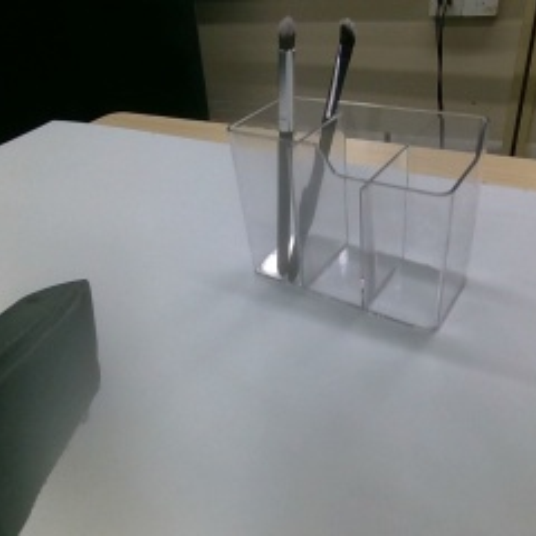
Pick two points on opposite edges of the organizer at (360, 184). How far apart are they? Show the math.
True size: about 11.1 cm
Opposite edges: (336, 297), (360, 104)
Apparent size = sqrt((360 - 336)^2 + (297 - 104)^2) = 194 px
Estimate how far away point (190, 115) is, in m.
1.432
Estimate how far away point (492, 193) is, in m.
0.373
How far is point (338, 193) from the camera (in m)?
0.244
